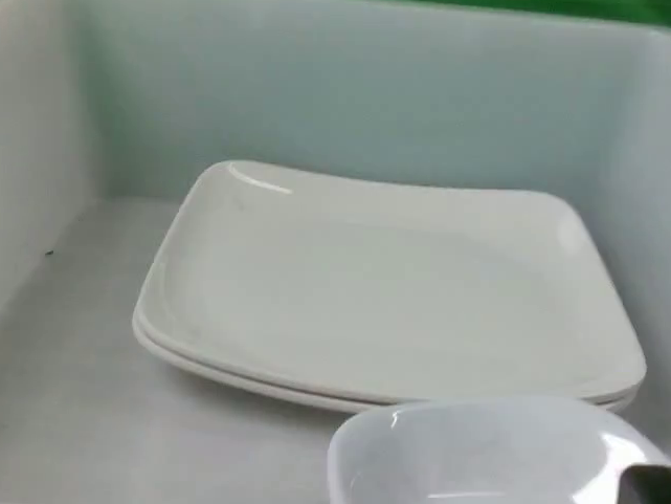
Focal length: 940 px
Q1. Tell me how far into the scene the surface at x=596, y=298 sits, measured from the camera. Answer in centimeters.
A1. Approx. 49.5cm

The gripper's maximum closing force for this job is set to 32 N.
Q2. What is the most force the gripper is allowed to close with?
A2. The gripper may close with at most 32 N of force.

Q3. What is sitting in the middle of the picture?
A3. A stack of white plates

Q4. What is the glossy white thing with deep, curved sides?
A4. A white bowl

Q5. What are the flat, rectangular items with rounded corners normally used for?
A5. They are normally used for serving or eating food.

Q6. Measure how far the surface at x=554, y=255 and the large white plate at x=383, y=292 are from each other. Answer in centimeters.
A6. Approx. 11.0cm

Q7. Work out how far the surface at x=554, y=255 is from the camera's viewpoint. Answer in centimeters.
A7. Approx. 54.6cm

Q8. How far is the surface at x=664, y=37 away from the surface at x=596, y=298 in centimeters?
A8. Approx. 17.2cm

